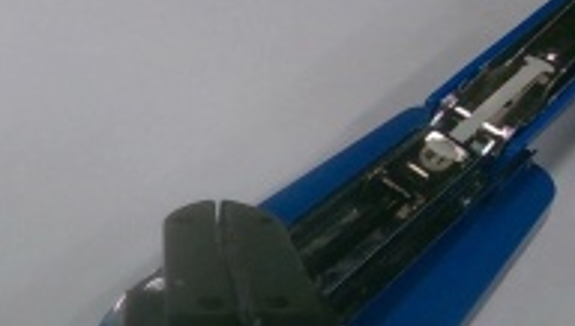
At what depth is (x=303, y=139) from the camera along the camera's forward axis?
20.7 centimetres

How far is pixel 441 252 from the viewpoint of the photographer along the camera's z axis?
0.166m

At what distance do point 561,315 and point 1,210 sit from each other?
146mm

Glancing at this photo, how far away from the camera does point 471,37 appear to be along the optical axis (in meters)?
0.267

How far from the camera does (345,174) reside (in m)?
0.175

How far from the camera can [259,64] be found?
230mm

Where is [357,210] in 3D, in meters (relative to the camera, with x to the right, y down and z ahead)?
(0.014, 0.010, 0.144)

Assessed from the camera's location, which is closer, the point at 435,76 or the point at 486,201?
the point at 486,201

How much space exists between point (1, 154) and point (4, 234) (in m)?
0.030

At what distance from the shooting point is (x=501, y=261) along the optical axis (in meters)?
0.174

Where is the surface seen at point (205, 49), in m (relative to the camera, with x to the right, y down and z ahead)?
(-0.030, -0.040, 0.231)

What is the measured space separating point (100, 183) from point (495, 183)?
103 mm

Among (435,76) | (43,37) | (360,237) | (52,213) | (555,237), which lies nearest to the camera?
(360,237)

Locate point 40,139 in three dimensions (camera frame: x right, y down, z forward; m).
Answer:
(-0.073, -0.008, 0.185)

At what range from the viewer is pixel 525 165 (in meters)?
0.193

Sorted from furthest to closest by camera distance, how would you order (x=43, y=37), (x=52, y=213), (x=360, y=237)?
(x=43, y=37), (x=52, y=213), (x=360, y=237)

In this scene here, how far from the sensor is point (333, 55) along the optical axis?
243 mm

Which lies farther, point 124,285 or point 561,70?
point 561,70

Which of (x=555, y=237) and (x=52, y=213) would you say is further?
(x=555, y=237)

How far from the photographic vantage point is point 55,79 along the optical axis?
0.205 meters

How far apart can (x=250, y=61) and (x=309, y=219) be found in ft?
0.343

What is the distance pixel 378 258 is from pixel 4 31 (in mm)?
156
